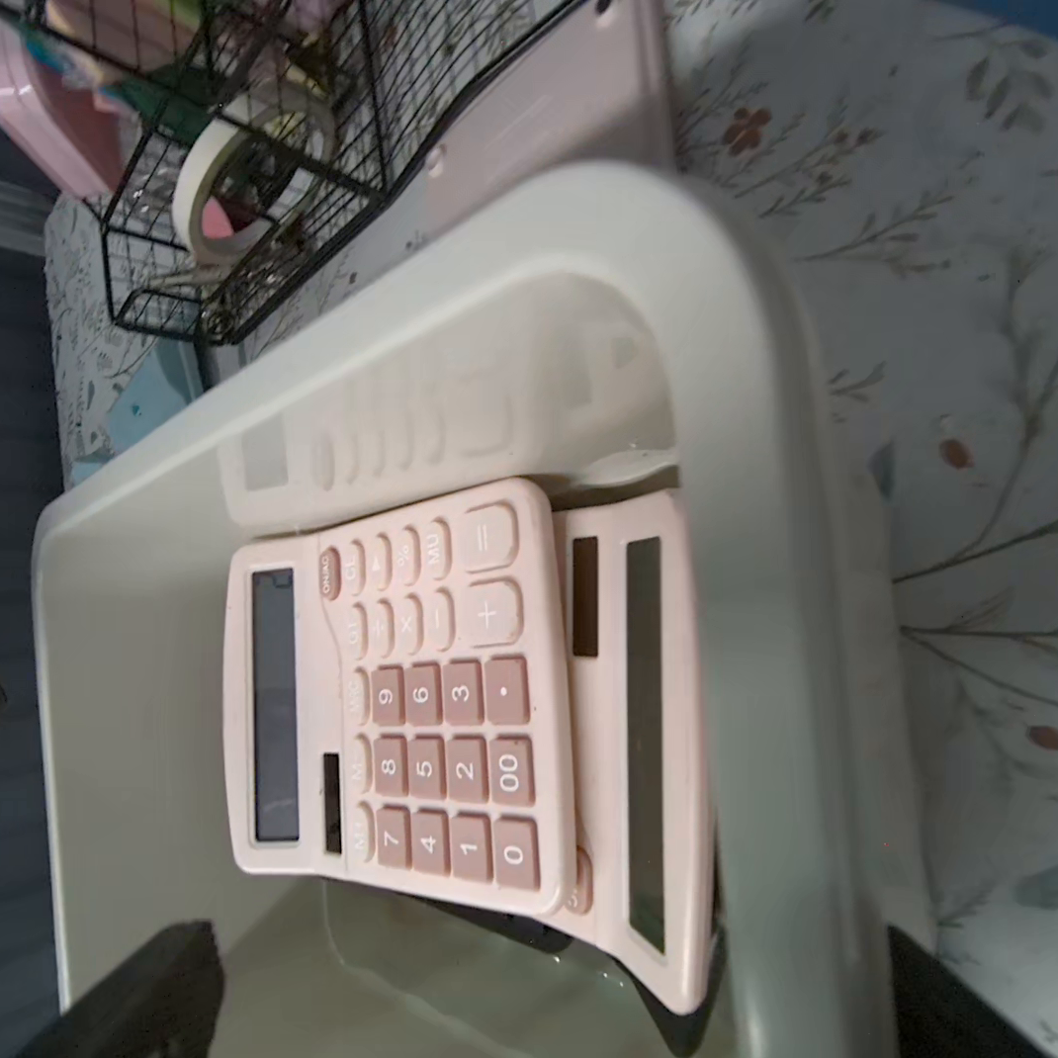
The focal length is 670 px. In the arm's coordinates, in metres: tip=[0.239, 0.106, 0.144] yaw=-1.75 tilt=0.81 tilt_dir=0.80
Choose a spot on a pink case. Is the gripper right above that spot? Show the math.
Pink case: pixel (46, 117)
Where the gripper would land: (843, 746)
Offset right in the picture ≈ -0.317 m
Offset up in the picture ≈ 0.239 m
Picture right, in the arm's axes = (cos(yaw), sin(yaw)) = (cos(-1.75), sin(-1.75)) = (-0.178, -0.984)
Picture up, in the arm's axes = (-sin(yaw), cos(yaw)) = (0.984, -0.178)
Move = offset right × picture right + offset up × picture up = -0.317 × (-0.178, -0.984) + 0.239 × (0.984, -0.178) = (0.292, 0.269) m
Goal = tip + move = (0.239, 0.106) + (0.292, 0.269) = (0.531, 0.375) m
Length of the move = √(0.292² + 0.269²) = 0.397 m
Lined up (within 0.02 m)? 0.397 ≥ 0.02, so no
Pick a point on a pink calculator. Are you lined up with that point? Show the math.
Pink calculator: pixel (462, 714)
Where the gripper would land: (843, 746)
Offset right in the picture ≈ -0.079 m
Offset up in the picture ≈ 0.011 m
Picture right, in the arm's axes = (cos(yaw), sin(yaw)) = (cos(-1.75), sin(-1.75)) = (-0.178, -0.984)
Picture up, in the arm's axes = (-sin(yaw), cos(yaw)) = (0.984, -0.178)
Move = offset right × picture right + offset up × picture up = -0.079 × (-0.178, -0.984) + 0.011 × (0.984, -0.178) = (0.025, 0.076) m
Goal = tip + move = (0.239, 0.106) + (0.025, 0.076) = (0.264, 0.182) m
Length of the move = √(0.025² + 0.076²) = 0.080 m
Lined up (within 0.02 m)? 0.080 ≥ 0.02, so no
